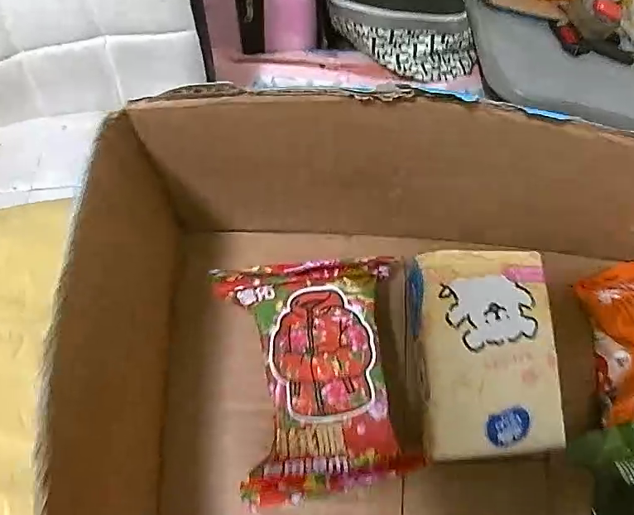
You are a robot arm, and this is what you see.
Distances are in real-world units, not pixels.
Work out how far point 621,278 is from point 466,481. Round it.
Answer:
About 14 centimetres.
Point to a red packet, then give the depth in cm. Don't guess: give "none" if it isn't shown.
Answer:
320,382, 22 centimetres
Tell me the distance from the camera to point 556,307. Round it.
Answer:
About 27 centimetres.
